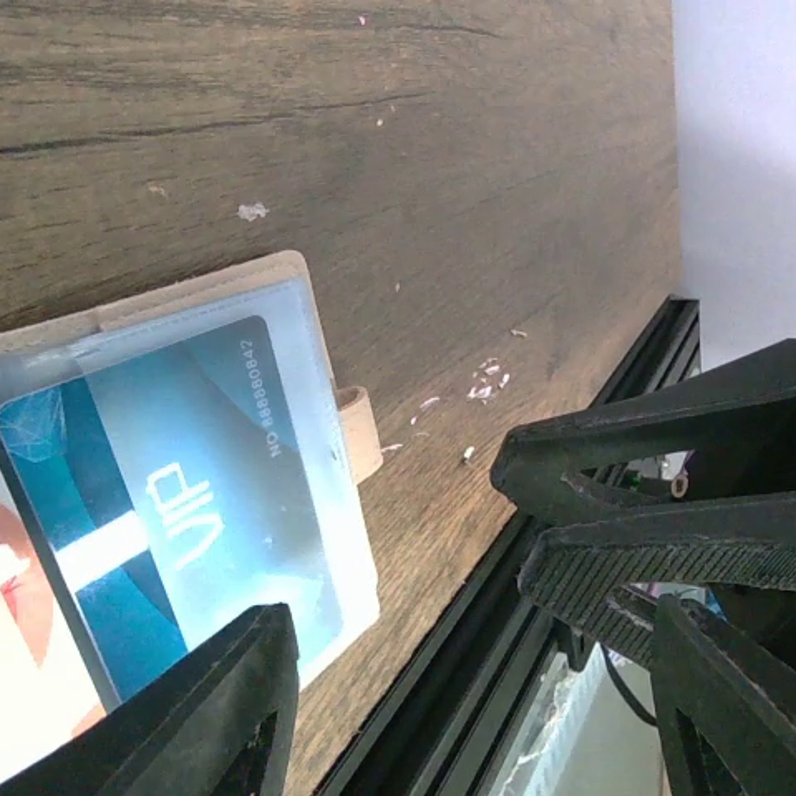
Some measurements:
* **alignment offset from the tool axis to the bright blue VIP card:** 61 millimeters to the left / 8 millimeters up.
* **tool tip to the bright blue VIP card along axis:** 36 millimeters.
